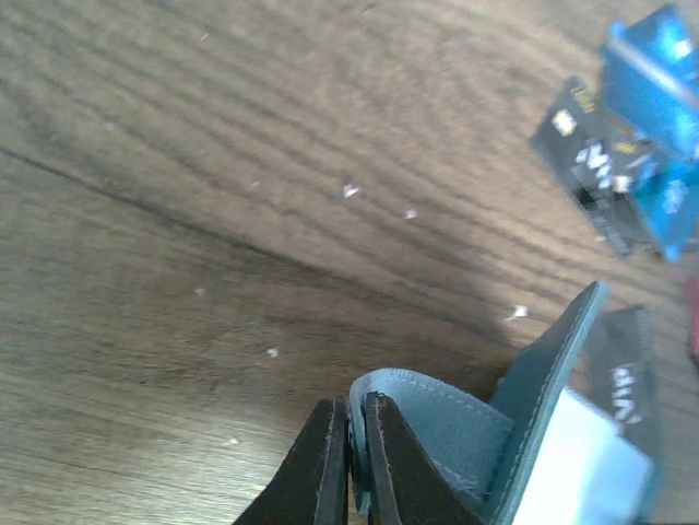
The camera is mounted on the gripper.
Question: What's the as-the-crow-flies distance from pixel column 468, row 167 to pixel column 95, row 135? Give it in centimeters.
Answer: 13.6

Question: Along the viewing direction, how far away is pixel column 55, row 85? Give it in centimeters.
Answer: 11.8

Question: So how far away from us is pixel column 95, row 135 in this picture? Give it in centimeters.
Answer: 12.2

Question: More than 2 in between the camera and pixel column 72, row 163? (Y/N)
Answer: Y

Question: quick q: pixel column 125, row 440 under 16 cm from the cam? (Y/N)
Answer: Y

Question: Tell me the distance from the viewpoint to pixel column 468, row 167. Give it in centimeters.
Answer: 18.0

